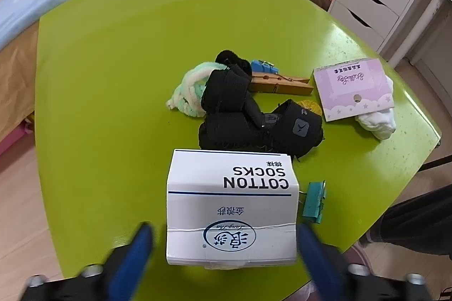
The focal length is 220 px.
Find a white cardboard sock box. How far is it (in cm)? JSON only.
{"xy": [230, 207], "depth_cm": 10.1}
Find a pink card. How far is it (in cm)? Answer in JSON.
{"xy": [353, 88], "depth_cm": 14.8}
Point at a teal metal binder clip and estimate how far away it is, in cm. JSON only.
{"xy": [312, 202], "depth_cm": 13.7}
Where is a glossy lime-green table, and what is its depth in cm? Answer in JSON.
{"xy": [109, 107], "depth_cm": 16.5}
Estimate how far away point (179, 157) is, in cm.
11.2
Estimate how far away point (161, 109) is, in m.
0.166
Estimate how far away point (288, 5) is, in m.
0.251
